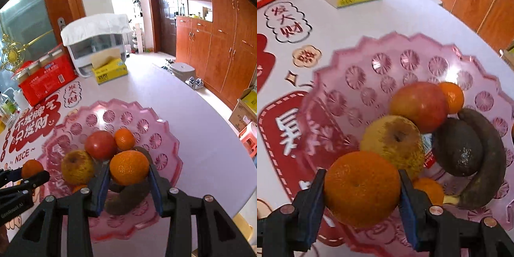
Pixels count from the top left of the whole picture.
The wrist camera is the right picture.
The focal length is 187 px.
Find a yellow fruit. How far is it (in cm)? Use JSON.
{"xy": [392, 141], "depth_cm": 16.4}
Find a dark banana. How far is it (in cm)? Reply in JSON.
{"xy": [485, 164], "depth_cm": 16.8}
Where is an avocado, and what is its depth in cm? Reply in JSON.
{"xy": [458, 148], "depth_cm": 18.2}
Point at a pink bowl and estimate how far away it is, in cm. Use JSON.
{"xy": [390, 64], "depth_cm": 23.9}
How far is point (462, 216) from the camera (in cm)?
16.1
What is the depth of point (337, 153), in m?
0.184
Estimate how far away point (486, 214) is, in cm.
15.1
